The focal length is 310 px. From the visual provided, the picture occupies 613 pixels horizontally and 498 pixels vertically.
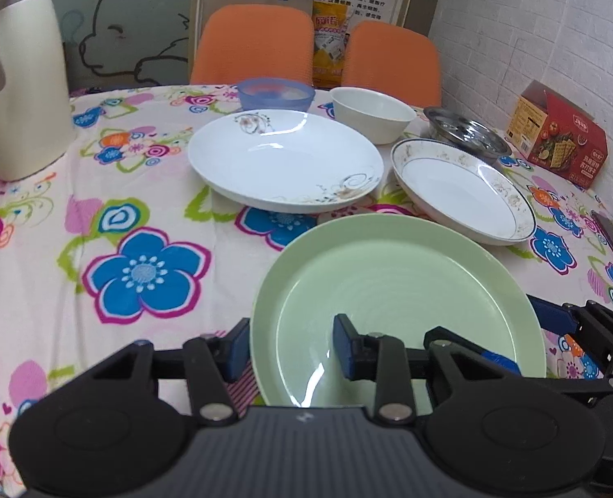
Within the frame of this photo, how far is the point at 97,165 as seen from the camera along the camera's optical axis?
10.29 inches

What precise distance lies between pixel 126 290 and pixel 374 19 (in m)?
1.476

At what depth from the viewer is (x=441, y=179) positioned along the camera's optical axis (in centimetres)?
33.0

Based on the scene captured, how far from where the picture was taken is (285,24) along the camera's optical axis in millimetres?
721

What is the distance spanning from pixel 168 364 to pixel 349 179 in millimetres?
231

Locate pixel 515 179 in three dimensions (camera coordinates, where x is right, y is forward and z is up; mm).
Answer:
(330, 391, 110)

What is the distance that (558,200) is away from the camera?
1.263 ft

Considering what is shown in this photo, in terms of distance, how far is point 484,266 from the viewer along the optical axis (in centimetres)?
18.6

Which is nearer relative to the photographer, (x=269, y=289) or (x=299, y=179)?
(x=269, y=289)

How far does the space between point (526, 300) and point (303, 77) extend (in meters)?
0.842

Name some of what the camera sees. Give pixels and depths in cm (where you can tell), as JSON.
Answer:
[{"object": "red cracker box", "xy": [560, 133], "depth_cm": 41.4}, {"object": "floral motif", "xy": [283, 226], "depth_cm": 23.6}, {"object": "gold-rimmed white plate", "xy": [462, 188], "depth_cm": 32.8}, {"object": "tabletop", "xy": [52, 271], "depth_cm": 16.7}, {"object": "green plate", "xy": [401, 288], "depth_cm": 18.4}, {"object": "white bowl", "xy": [372, 113]}]

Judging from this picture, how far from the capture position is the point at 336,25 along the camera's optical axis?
1.036m

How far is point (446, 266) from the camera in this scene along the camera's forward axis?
19.5cm

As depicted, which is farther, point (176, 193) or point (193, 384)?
point (176, 193)

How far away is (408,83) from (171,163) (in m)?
0.901

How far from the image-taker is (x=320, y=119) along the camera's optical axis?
0.320m

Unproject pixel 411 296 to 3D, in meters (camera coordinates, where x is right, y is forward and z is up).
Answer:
(0.065, 0.182, -0.030)
